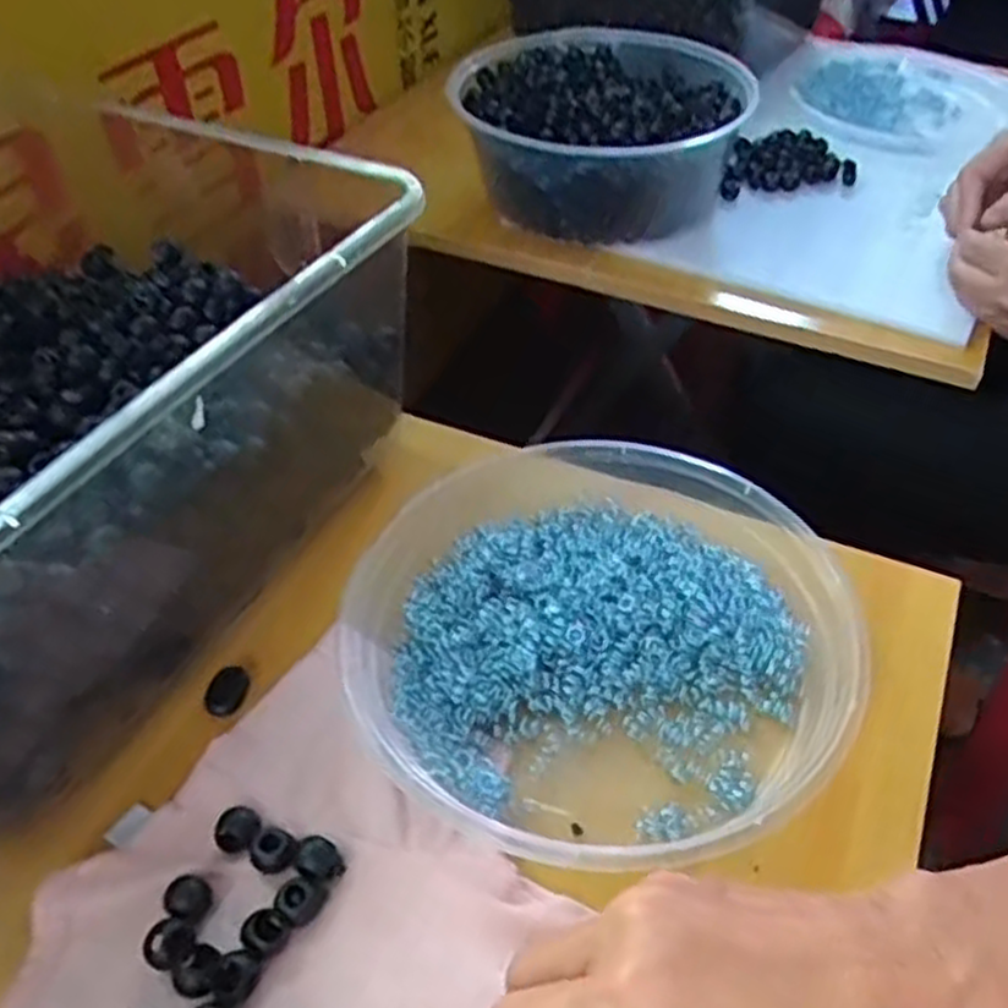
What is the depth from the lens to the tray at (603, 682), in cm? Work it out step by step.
Opposite edges: (338, 655), (867, 655)
Actual size parallel to the image plane ~ 22.0 cm
Size in the image = 867 - 338 = 529 px
Focal length ~ 920 px
Depth = focal length * actual size / size in the image = 920 * 22.0 / 529 = 38.3 cm
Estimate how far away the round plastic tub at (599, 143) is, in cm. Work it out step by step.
Opposite edges: (448, 100), (758, 100)
Actual size parallel to the image plane ~ 25.3 cm
Size in the image = 758 - 448 = 310 px
Depth = focal length * actual size / size in the image = 920 * 25.3 / 310 = 75.1 cm
